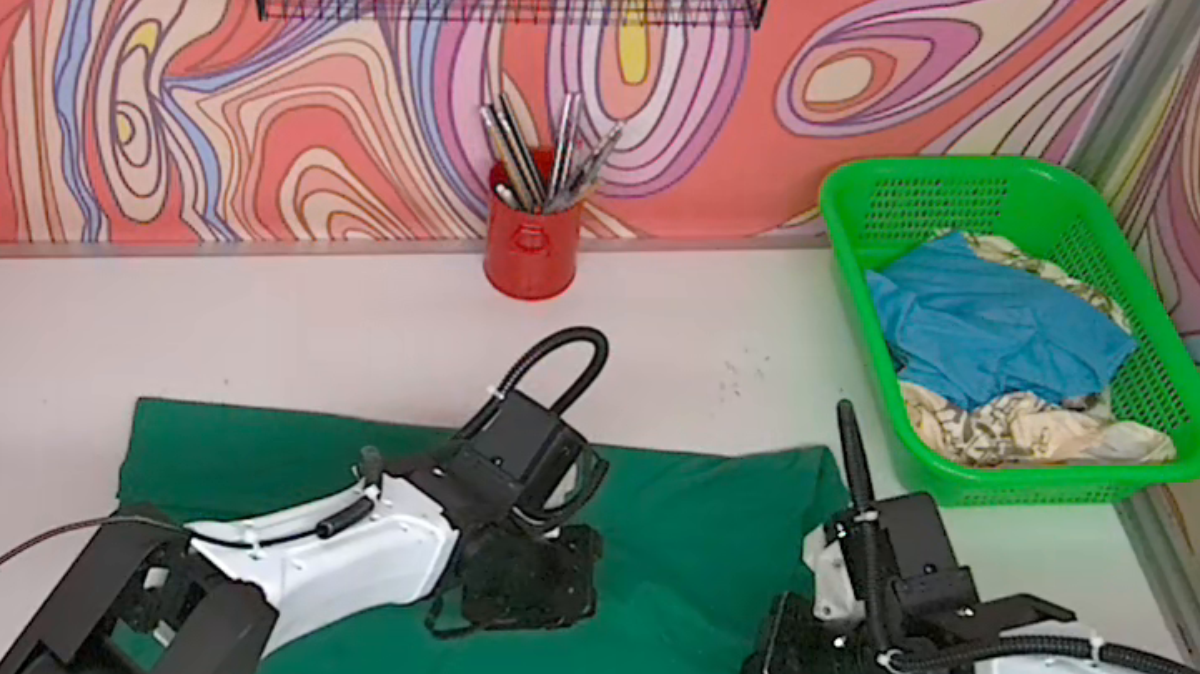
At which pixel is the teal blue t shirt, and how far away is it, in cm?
(962, 323), 111.0 cm
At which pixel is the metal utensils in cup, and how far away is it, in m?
(538, 178), 1.176 m
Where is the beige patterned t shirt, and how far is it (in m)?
(1002, 431), 1.043 m
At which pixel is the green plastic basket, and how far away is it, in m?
(1021, 335), 1.087 m
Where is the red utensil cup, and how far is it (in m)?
(530, 253), 1.163 m
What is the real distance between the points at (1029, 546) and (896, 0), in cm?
48.7
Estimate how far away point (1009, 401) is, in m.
1.05
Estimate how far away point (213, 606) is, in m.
0.53
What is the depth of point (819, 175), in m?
1.19
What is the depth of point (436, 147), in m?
1.21
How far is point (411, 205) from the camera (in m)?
1.25
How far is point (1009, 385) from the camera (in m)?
1.08
